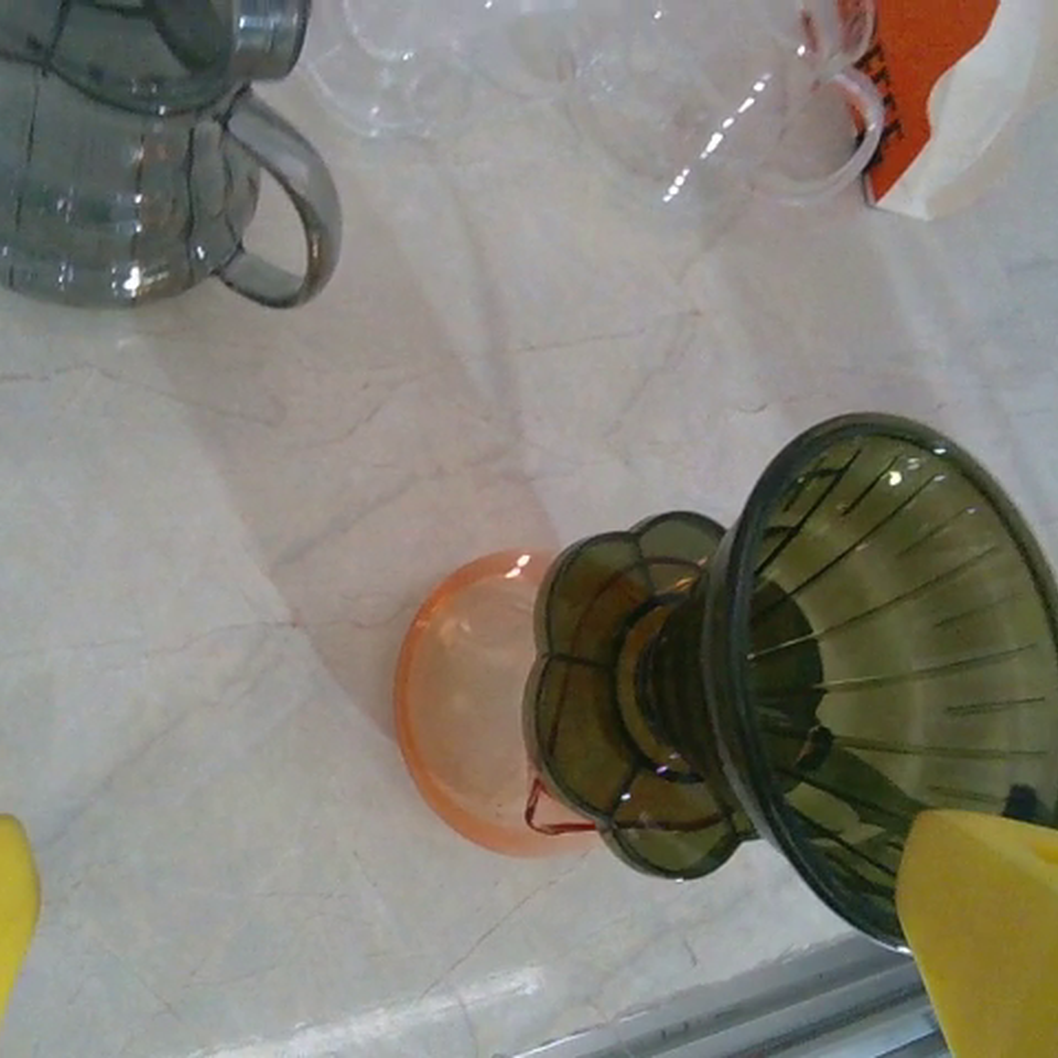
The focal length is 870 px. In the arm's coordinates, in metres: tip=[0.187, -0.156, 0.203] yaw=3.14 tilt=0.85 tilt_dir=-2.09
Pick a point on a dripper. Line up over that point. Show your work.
Dripper: at (891, 664)
Going straight down, the gripper lands at: (149, 800)
Gap right in the picture ≈ 0.152 m
Gap up in the picture ≈ 0.032 m
Picture right, in the arm's axes = (cos(yaw), sin(yaw)) = (cos(3.14), sin(3.14)) = (-1.000, 0.002)
Picture up, in the arm's axes = (-sin(yaw), cos(yaw)) = (-0.002, -1.000)
Move = gap right × picture right + gap up × picture up = 0.152 × (-1.000, 0.002) + 0.032 × (-0.002, -1.000) = (-0.152, -0.032) m
New position = tip + move = (0.187, -0.156) + (-0.152, -0.032) = (0.035, -0.188) m
Length of the move = √((-0.152)² + (-0.032)²) = 0.155 m
Lined up to begin with (within 0.02 m)? 0.155 ≥ 0.02, so no
